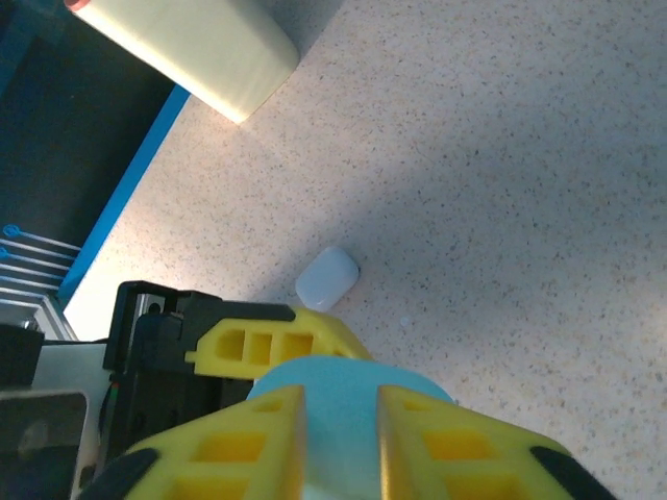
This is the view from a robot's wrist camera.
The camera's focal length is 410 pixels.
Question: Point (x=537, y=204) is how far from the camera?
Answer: roughly 30.6 cm

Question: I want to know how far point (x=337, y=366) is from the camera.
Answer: roughly 11.4 cm

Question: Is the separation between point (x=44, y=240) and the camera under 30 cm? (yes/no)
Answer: no

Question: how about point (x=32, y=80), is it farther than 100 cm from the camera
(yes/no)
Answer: no

